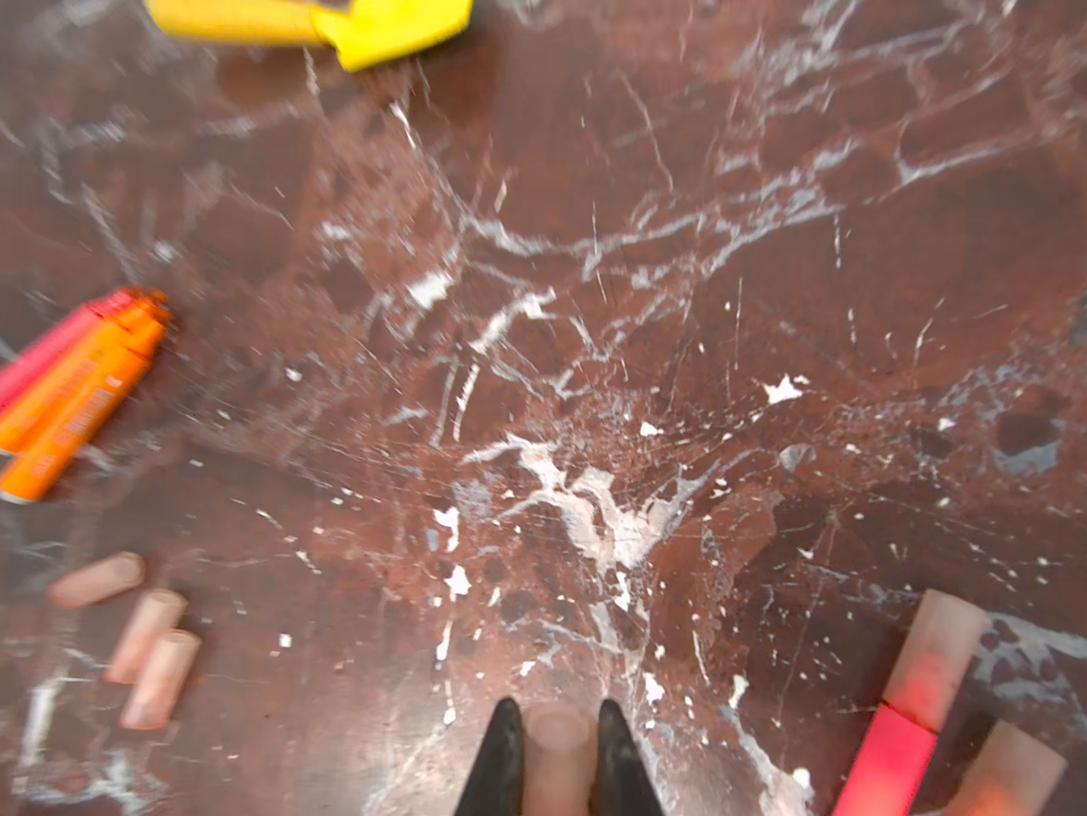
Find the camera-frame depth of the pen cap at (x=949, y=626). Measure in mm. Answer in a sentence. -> The distance between the lens and the pen cap at (x=949, y=626) is 146 mm.
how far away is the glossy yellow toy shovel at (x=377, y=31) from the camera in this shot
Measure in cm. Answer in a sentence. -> The glossy yellow toy shovel at (x=377, y=31) sits 25.4 cm from the camera.
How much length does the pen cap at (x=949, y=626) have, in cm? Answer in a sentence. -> The overall length of the pen cap at (x=949, y=626) works out to 3.6 cm.
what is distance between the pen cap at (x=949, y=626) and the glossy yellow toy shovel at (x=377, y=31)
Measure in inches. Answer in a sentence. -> The Euclidean distance from the pen cap at (x=949, y=626) to the glossy yellow toy shovel at (x=377, y=31) measures 13.5 in.
